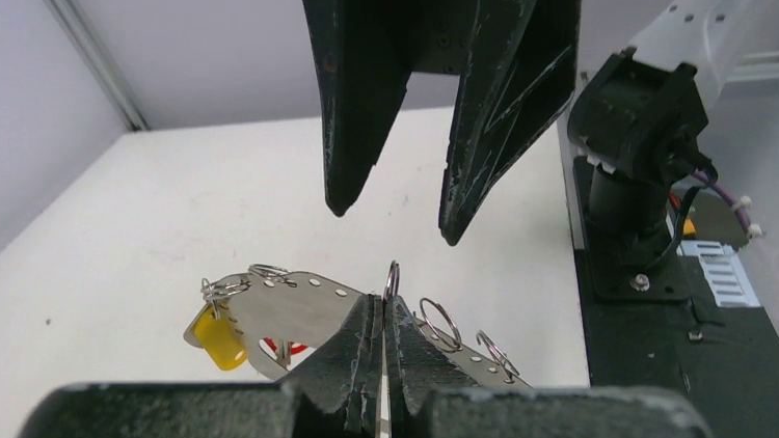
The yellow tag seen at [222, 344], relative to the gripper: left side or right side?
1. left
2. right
1

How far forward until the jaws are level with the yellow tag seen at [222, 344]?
0.9 cm

